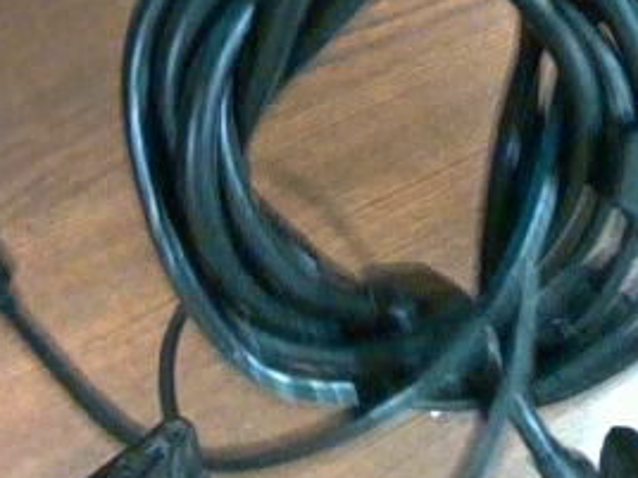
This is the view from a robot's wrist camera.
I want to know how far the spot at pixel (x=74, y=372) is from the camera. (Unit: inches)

13.9

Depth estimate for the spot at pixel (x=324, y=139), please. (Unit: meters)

0.371

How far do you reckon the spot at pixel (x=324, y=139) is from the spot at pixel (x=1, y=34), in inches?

5.9

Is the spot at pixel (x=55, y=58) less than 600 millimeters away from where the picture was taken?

yes

